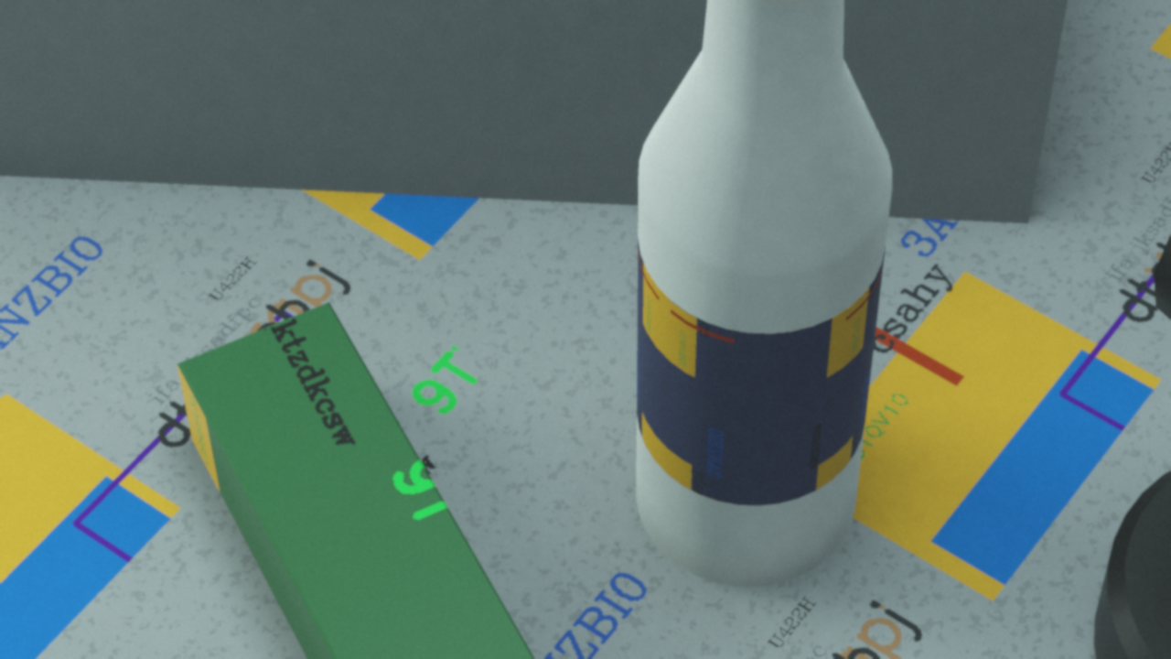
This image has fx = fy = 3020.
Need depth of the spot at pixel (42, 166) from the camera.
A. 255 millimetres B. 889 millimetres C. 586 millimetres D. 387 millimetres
B
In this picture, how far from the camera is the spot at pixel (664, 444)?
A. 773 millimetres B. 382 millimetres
A
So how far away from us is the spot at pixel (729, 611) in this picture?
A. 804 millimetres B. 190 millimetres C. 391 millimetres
A
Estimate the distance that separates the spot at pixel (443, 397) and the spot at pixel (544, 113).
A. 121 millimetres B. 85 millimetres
B
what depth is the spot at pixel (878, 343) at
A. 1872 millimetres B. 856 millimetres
B
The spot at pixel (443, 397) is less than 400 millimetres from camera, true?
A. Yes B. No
B
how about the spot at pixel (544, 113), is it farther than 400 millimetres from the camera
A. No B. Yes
B
